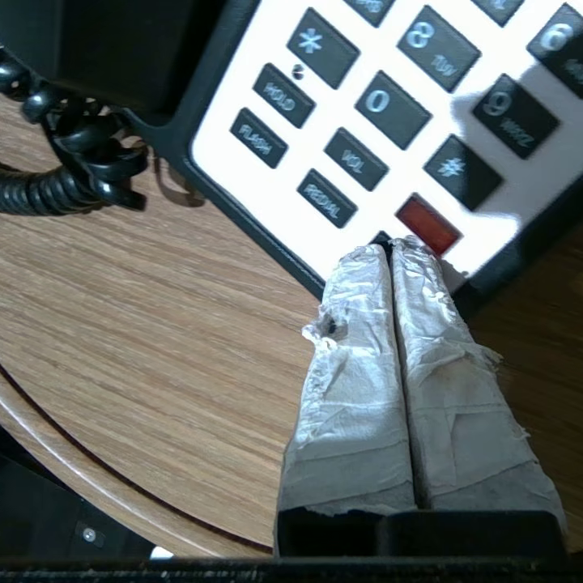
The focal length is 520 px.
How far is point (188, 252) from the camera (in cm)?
17.3
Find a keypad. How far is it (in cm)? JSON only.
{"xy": [579, 55], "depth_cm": 9.1}
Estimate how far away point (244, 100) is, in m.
0.119
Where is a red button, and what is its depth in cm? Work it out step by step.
Pixel: (417, 215)
Opposite edges: (405, 203), (450, 245)
Apparent size = sqrt((450 - 405)**2 + (245 - 203)**2) = 62 px
Physical size ~ 1.4 cm
Distance = focal length * physical size / apparent size = 520 * 1.4 / 62 = 11.7 cm
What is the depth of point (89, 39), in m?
0.101
